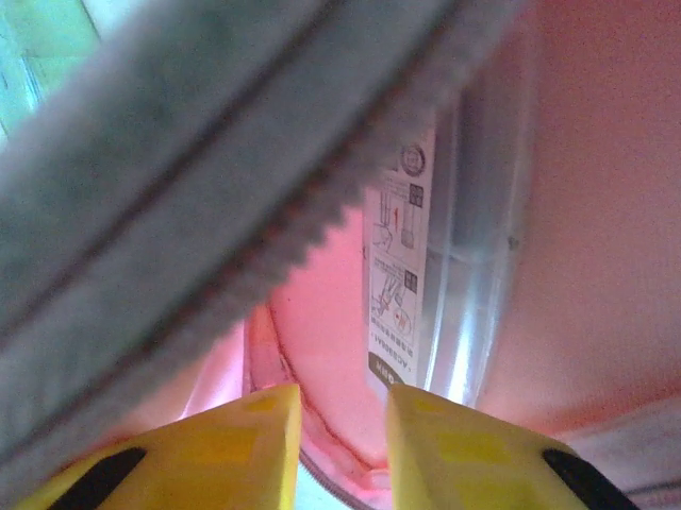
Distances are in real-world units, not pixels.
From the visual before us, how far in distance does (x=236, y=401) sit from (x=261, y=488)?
29 mm

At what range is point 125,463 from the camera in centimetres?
6.0

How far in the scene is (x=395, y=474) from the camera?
7.3cm

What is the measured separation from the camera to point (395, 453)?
0.241 feet

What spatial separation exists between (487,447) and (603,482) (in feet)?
0.052

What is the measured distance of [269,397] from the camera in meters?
0.083

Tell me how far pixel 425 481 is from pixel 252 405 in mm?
36

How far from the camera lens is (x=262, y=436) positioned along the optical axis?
69mm

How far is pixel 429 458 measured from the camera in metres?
0.062

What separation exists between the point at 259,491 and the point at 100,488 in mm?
21

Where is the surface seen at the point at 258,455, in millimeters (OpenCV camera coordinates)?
(-12, 30, 63)

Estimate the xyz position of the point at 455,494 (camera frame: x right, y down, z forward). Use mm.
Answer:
(15, 31, 54)

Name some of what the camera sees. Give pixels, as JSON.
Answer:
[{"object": "printed label", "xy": [399, 266]}]

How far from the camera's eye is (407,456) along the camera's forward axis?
64 millimetres

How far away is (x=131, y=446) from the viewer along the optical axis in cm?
6.4
